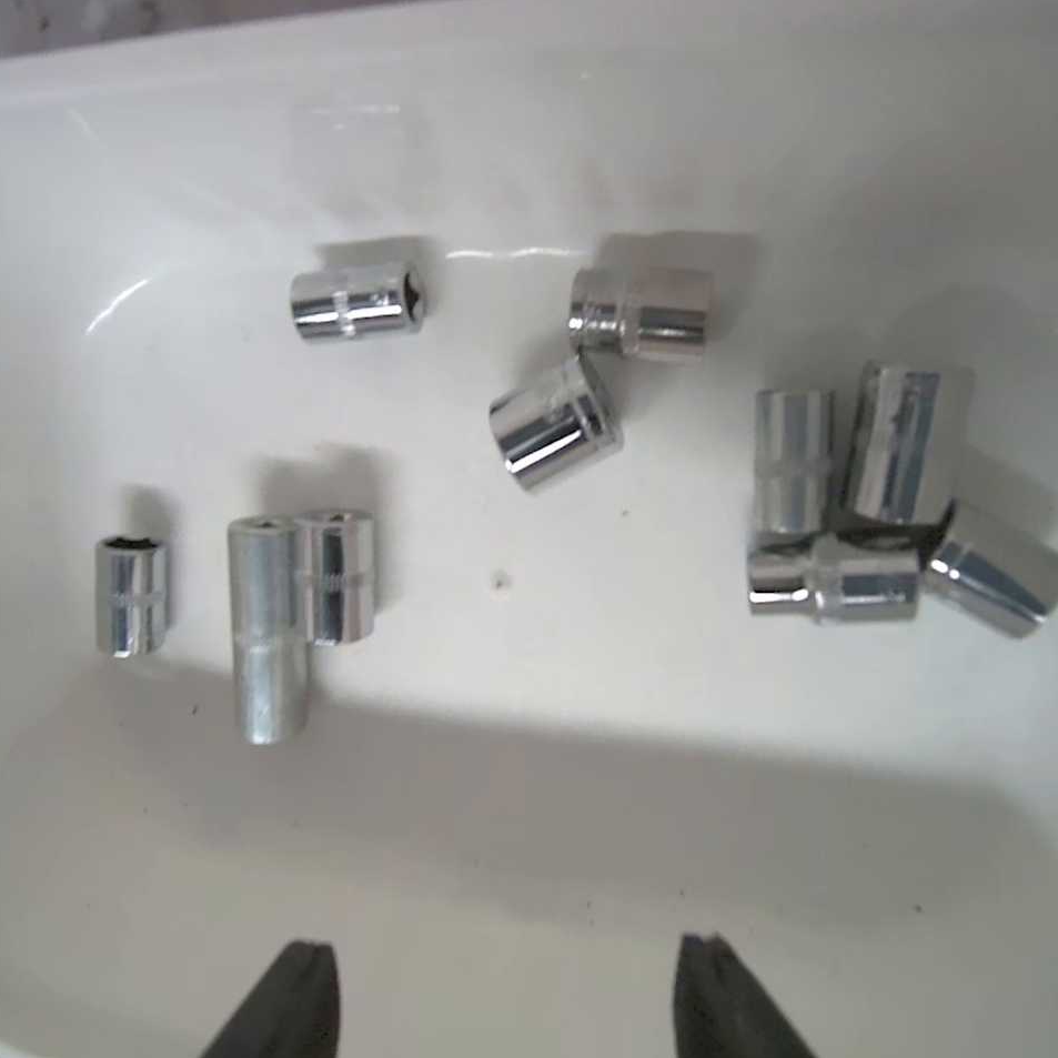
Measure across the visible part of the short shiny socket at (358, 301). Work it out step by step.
Real size ≈ 2.8 cm
Opposite edges: (292, 311), (424, 293)
Apparent size = √((424 − 292)² + (311 − 293)²) = 133 px
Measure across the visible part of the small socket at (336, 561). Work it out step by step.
Real size ≈ 2.8 cm
Opposite edges: (336, 510), (336, 644)
Apparent size = 644 − 510 = 134 px
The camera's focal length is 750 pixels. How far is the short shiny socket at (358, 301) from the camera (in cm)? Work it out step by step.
Depth = focal length × real size ÷ apparent size = 750 × 2.8 ÷ 133 = 15.8 cm
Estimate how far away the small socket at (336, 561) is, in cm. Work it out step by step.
Depth = focal length × real size ÷ apparent size = 750 × 2.8 ÷ 134 = 15.7 cm
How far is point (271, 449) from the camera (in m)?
0.176
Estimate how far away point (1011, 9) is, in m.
0.073
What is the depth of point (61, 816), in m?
0.180
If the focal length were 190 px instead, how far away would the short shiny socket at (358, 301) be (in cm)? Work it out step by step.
Depth = focal length × real size ÷ apparent size = 190 × 2.8 ÷ 133 = 4.0 cm
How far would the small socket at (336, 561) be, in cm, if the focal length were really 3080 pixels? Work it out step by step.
Depth = focal length × real size ÷ apparent size = 3080 × 2.8 ÷ 134 = 64.4 cm
